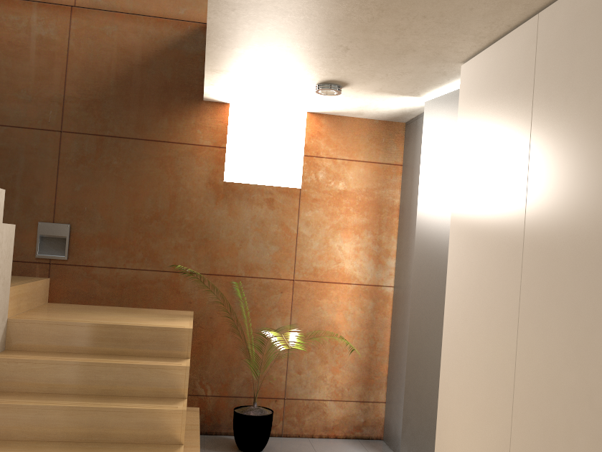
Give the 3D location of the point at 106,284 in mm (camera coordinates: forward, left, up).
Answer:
(4696, 1437, -433)

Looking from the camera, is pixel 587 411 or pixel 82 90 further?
pixel 82 90

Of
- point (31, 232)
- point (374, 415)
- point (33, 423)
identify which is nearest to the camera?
point (33, 423)

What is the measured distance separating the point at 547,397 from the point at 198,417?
9.14ft

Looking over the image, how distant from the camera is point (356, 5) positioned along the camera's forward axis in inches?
110

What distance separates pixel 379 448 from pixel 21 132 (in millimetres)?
3537

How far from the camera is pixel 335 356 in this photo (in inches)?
195

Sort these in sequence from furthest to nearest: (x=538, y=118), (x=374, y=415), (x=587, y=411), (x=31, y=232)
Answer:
(x=374, y=415) → (x=31, y=232) → (x=538, y=118) → (x=587, y=411)

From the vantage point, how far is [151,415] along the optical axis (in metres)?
3.27

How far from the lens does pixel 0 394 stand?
3337 mm

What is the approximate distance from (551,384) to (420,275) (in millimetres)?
1790

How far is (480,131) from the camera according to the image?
10.4 feet

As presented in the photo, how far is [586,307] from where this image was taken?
2198mm

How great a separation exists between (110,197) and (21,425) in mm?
1968

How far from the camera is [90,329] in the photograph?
3.71m

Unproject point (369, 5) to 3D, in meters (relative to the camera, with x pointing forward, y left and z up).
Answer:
(2.79, -0.30, 0.96)

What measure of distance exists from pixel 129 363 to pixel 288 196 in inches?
76.1

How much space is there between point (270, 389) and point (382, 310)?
42.2 inches

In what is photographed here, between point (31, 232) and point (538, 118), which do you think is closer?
point (538, 118)

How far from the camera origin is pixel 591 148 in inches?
88.5

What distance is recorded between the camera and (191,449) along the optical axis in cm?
378

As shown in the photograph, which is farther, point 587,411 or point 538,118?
point 538,118

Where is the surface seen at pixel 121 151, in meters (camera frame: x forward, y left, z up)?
(4.74, 1.33, 0.56)
